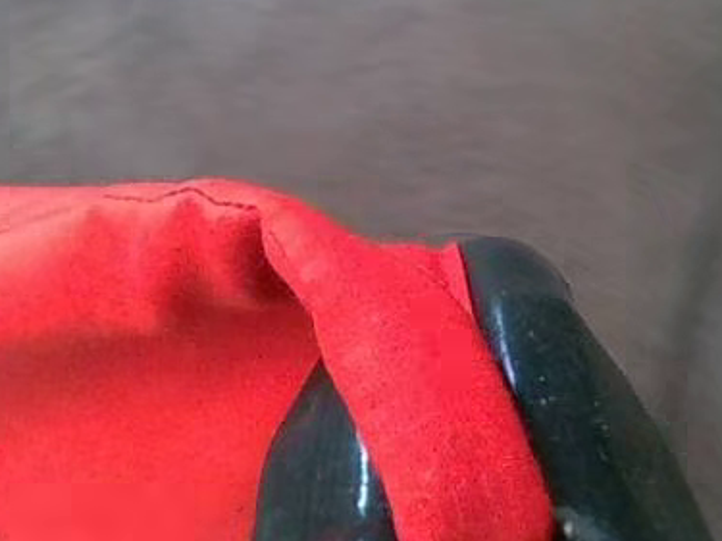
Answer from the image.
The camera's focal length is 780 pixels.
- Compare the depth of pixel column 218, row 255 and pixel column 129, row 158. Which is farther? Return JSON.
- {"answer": "pixel column 129, row 158"}
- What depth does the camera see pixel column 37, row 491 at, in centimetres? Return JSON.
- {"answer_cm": 13.8}
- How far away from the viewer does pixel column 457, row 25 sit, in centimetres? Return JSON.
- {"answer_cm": 26.4}
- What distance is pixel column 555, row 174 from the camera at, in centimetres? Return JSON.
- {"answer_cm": 25.1}
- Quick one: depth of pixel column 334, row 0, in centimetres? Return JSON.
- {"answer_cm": 28.5}
